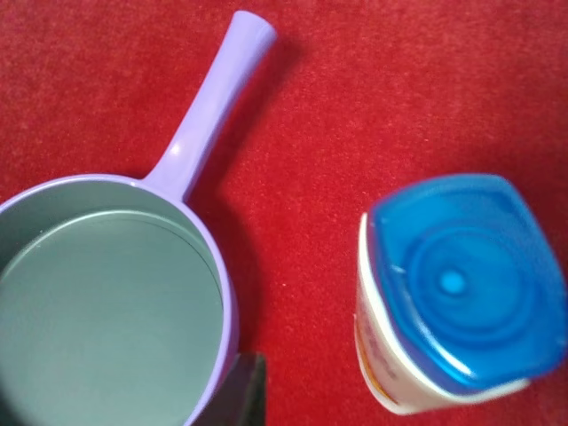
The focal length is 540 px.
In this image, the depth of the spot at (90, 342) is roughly 0.264 m.
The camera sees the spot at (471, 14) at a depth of 0.325 m.
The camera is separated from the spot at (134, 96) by 0.324 m.
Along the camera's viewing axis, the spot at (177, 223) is 0.281 m out.
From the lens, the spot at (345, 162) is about 0.295 m away.
